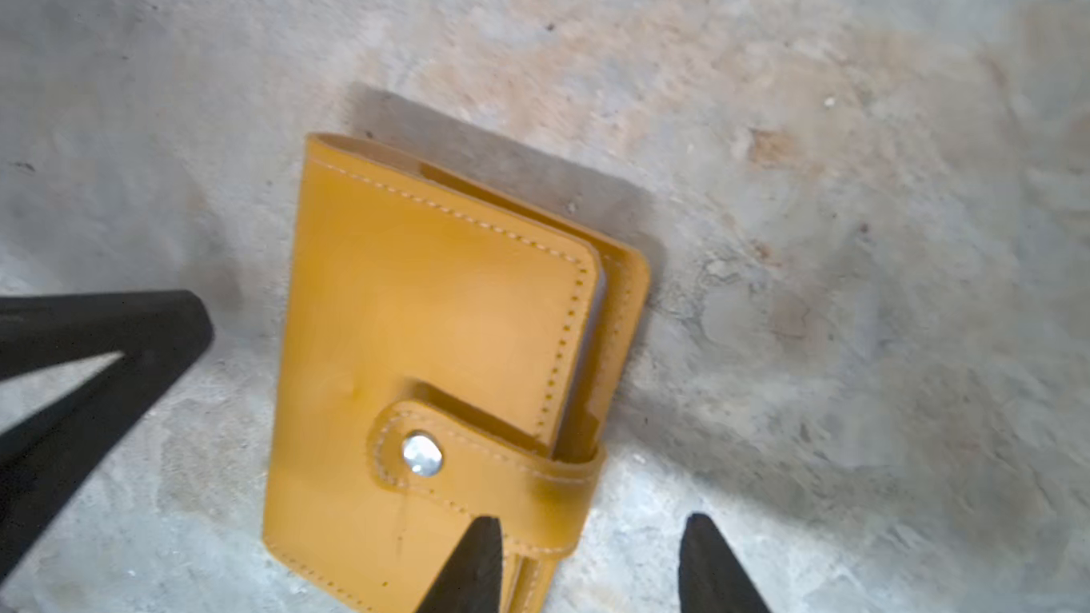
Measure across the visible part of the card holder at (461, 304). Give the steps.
Actual size ≈ 7.8 cm
Edge pixels: (283, 360), (598, 443)
Apparent size = √((598 - 283)² + (443 - 360)²) = 326 px
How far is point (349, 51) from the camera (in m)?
0.135
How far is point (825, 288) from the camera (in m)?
0.106
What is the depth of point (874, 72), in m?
0.098
